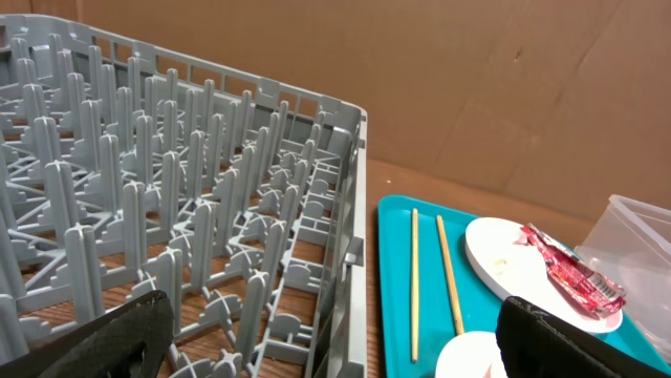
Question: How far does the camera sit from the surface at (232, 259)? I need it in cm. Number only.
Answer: 28.7

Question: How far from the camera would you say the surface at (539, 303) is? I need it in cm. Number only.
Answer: 37.5

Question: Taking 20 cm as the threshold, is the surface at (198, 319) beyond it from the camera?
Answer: yes

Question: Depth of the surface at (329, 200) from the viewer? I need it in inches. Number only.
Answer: 17.0

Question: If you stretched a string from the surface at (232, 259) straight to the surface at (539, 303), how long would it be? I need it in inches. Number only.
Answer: 13.1

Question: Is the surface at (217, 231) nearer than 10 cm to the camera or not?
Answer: no

